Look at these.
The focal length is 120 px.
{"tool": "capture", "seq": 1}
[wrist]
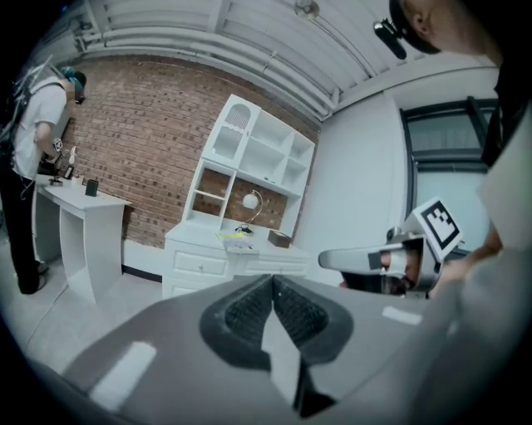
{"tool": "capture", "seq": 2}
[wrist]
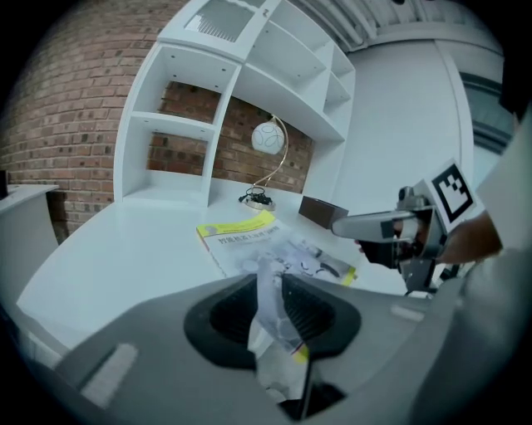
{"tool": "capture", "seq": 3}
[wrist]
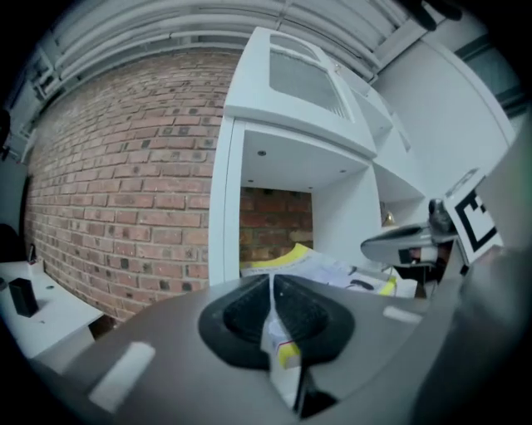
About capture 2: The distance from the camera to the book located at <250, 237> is 25 cm.
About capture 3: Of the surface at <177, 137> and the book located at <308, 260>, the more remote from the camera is the surface at <177, 137>.
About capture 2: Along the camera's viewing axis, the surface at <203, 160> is 58 cm out.
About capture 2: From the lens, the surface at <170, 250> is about 17 cm away.
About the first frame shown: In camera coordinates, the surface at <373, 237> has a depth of 87 cm.
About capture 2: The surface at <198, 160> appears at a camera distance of 56 cm.
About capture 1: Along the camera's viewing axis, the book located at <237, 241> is 73 cm out.
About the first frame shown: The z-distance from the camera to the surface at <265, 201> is 143 cm.
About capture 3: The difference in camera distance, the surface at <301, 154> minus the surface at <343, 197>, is -9 cm.
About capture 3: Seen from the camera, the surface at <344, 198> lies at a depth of 29 cm.
